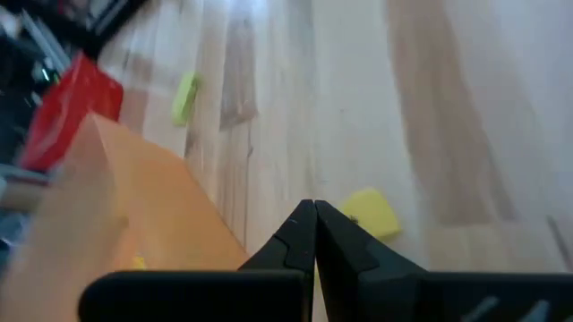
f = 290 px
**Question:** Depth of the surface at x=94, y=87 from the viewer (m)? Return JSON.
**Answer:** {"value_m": 0.339}

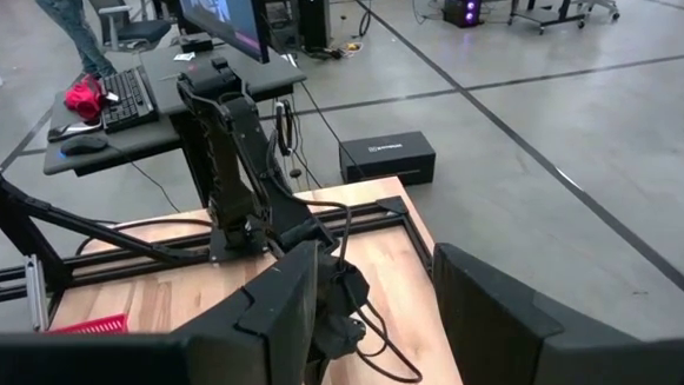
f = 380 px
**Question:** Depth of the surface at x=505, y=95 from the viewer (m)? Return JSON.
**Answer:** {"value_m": 3.181}

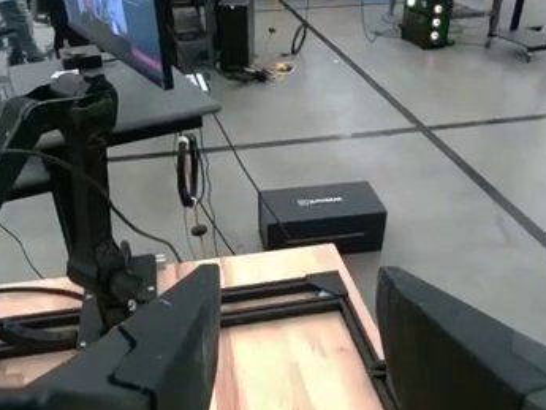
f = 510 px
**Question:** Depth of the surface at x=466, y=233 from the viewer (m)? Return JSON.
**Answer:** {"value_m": 2.464}

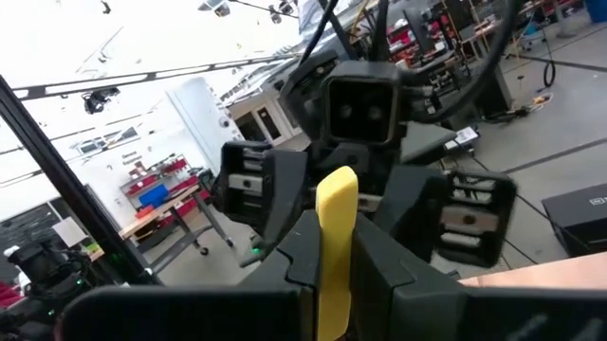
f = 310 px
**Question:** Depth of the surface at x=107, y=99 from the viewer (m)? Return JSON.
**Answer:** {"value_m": 4.261}

